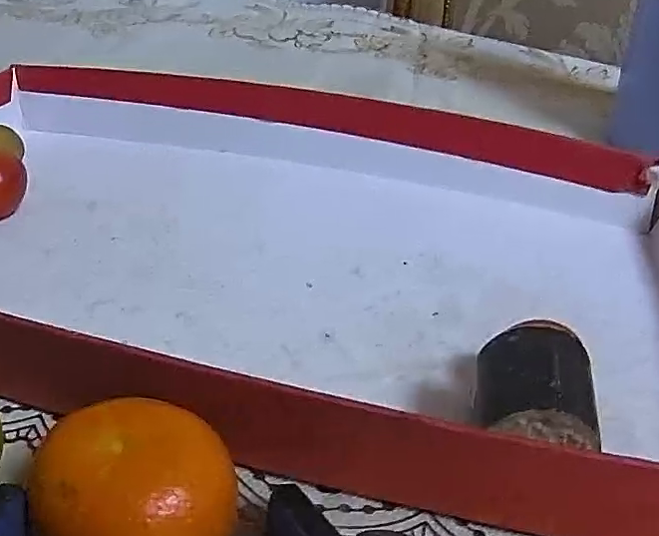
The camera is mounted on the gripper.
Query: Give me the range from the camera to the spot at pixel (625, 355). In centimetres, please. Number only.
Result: 24.0
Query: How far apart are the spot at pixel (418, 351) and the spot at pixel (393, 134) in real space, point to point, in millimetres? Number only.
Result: 124
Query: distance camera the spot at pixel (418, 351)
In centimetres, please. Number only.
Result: 22.9
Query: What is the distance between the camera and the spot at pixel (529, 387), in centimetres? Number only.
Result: 16.9
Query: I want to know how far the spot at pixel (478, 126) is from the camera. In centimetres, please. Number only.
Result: 31.5
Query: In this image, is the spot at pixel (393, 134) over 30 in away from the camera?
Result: No
